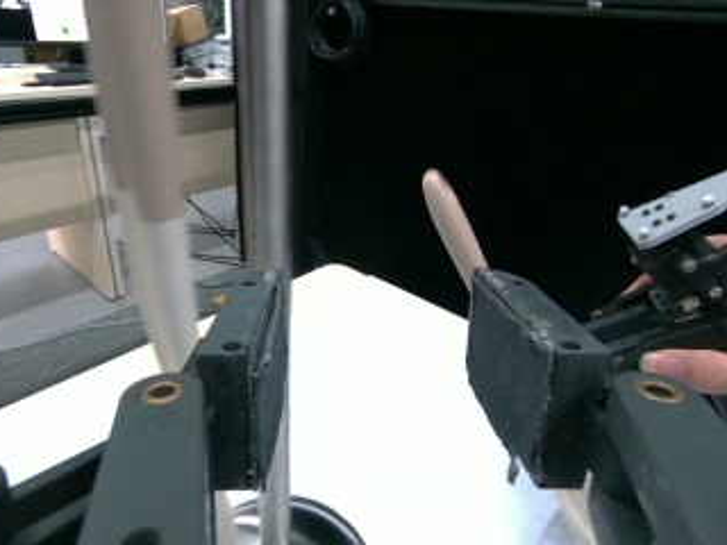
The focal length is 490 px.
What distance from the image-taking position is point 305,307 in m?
0.61

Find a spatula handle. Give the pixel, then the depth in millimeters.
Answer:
[141, 171], 137 millimeters

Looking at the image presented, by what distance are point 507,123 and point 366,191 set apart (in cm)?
48.1

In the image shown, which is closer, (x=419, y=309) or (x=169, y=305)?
(x=169, y=305)

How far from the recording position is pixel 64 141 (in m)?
1.43

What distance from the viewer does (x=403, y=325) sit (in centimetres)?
59.4

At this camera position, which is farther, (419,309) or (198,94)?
(198,94)

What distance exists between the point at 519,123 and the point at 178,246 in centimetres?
114.7

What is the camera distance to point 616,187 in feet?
3.54

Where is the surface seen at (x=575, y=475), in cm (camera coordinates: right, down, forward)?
(3.4, 3.3, 8.0)

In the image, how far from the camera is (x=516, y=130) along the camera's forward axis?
1175mm

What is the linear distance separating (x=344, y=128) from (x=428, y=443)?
3.969 ft

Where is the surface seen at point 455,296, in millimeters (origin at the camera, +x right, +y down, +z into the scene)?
(262, 69, 1435)

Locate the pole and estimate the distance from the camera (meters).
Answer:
[264, 137], 0.169 meters

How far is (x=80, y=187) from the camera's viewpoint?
4.964 feet

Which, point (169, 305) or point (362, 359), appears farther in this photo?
point (362, 359)

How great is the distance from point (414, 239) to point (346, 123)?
40.3cm

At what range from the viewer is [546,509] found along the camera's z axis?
1.283ft

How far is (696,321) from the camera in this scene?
271 millimetres
